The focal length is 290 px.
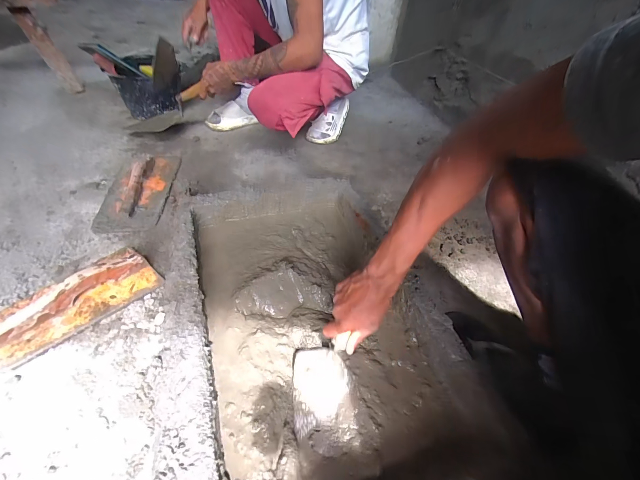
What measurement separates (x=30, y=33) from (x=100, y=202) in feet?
3.153

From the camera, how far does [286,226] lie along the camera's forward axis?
73.3cm

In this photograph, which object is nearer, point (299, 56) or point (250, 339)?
point (250, 339)

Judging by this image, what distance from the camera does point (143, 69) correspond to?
1.155 m

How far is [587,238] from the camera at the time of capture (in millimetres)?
311

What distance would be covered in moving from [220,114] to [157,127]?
0.235 metres

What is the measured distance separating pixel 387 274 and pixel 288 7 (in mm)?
776

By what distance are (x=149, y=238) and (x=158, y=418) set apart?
16.94 inches

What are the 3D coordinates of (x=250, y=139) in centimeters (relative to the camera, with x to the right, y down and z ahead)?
(-26.7, -38.8, 111.4)

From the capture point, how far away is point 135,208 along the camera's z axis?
775 millimetres

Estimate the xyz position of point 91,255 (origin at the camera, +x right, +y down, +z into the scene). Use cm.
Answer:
(-53.4, 3.5, 67.6)

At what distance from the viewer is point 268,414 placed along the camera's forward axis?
0.430 m

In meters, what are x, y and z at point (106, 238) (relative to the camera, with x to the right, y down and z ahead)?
(-0.524, -0.002, 0.712)

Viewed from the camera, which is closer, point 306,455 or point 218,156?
point 306,455

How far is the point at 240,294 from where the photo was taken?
0.555 metres

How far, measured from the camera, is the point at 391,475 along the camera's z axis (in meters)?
0.401

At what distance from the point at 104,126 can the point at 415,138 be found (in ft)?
4.152

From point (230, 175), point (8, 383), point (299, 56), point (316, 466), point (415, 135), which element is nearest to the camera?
point (316, 466)

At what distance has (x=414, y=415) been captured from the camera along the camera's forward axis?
1.536 feet

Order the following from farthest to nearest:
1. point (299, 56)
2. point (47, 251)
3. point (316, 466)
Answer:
point (299, 56) → point (47, 251) → point (316, 466)

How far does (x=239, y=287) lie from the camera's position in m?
0.571

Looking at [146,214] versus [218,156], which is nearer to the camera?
[146,214]
